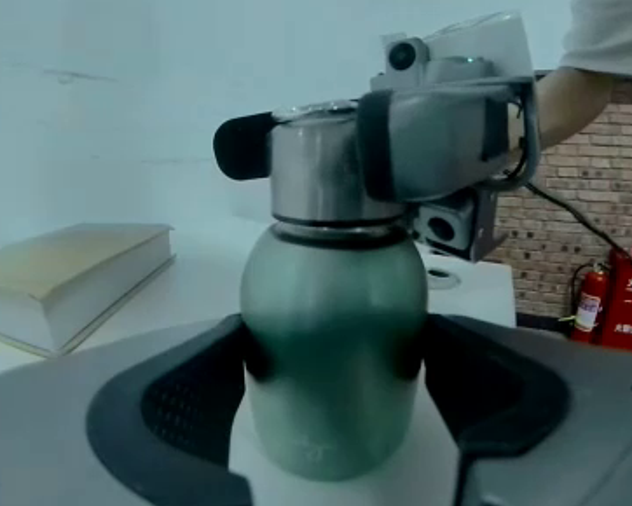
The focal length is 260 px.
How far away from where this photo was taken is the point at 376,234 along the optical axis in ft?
0.24

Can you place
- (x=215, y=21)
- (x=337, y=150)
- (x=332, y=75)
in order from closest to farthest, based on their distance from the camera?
(x=337, y=150), (x=215, y=21), (x=332, y=75)

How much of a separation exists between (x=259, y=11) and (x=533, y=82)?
0.80m

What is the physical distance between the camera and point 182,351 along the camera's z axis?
6.5 centimetres

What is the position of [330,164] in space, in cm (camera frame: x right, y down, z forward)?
(0.4, -2.3, 6.5)

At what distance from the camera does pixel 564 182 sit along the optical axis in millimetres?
1054

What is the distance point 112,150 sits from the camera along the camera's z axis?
0.41 m

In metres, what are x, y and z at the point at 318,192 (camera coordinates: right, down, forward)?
(0.001, -0.016, 0.069)

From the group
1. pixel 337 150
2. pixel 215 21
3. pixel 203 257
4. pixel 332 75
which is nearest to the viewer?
pixel 337 150

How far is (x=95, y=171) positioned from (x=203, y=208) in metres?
0.25

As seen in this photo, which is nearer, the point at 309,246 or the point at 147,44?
the point at 309,246

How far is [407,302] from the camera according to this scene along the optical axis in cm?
7.6

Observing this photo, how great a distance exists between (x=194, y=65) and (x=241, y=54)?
0.15 metres

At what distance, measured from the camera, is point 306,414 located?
84 millimetres

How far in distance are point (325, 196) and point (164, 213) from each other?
1.840 feet

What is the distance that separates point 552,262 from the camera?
4.004 ft

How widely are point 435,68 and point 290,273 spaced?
137 millimetres

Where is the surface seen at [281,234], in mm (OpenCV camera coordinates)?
(-10, -5, 78)

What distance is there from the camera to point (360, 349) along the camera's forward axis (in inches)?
2.93

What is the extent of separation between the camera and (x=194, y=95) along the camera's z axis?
495 mm

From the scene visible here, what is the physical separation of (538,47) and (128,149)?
176.6cm

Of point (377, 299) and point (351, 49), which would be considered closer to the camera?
point (377, 299)

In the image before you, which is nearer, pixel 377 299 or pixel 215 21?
pixel 377 299
